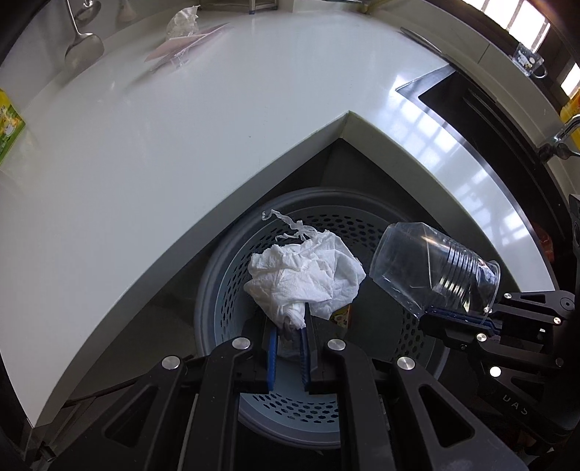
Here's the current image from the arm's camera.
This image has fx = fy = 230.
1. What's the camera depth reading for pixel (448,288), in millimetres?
Roughly 121 millimeters
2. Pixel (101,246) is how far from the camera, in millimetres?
Roughly 116 millimeters
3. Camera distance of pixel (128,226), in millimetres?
Roughly 123 millimeters
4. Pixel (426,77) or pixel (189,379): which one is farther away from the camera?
Pixel (426,77)
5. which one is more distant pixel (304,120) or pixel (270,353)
Pixel (304,120)
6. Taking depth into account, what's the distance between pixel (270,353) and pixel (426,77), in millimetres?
Roughly 407 millimeters
